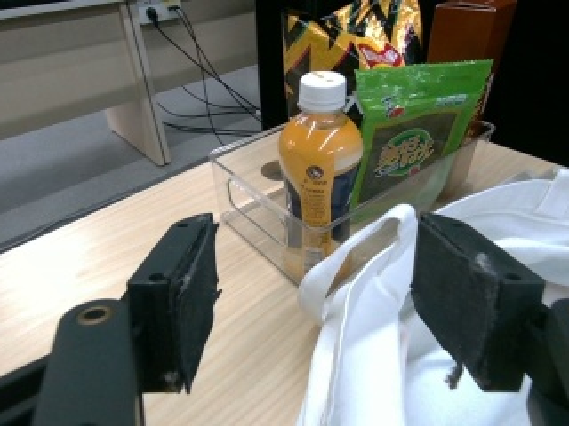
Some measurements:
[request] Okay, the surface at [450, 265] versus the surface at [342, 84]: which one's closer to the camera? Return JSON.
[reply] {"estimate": "surface at [450, 265]"}
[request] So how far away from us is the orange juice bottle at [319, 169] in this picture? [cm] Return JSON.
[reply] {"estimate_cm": 25.5}
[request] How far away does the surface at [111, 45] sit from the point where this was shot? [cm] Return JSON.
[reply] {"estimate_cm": 137.4}
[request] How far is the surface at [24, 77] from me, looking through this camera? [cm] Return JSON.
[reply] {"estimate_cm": 123.4}
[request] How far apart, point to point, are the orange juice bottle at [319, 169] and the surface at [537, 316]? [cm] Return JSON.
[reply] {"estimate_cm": 19.4}
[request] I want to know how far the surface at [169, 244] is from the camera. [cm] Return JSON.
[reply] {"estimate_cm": 8.0}
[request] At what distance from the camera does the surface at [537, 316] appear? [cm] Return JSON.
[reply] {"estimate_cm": 6.8}
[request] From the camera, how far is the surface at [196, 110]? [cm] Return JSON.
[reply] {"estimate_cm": 213.5}
